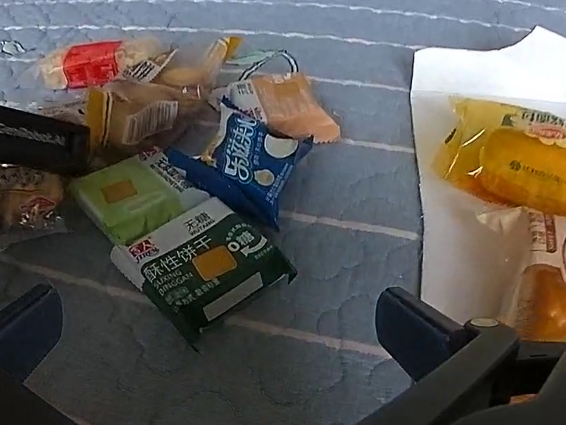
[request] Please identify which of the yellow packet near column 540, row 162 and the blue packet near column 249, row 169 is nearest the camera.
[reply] Looks like the yellow packet.
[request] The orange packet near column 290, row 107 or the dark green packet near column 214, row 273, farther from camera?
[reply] The orange packet.
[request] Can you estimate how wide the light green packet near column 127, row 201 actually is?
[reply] 4.8 cm or so.
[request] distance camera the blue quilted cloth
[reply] Somewhere near 39.4 cm.
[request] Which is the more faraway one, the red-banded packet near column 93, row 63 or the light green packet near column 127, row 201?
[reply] Probably the red-banded packet.
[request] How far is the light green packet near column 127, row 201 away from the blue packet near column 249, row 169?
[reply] Somewhere around 6.1 cm.
